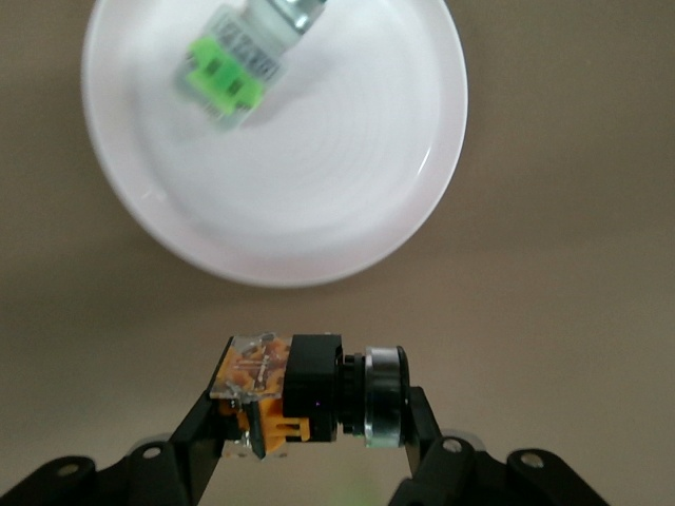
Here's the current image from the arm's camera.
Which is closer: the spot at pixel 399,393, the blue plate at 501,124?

Not found.

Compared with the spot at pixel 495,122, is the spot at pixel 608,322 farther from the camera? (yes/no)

Yes.

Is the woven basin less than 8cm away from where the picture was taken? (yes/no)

Woven basin not visible.

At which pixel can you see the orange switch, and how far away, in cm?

305,401, 13.3cm

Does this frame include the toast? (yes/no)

No.

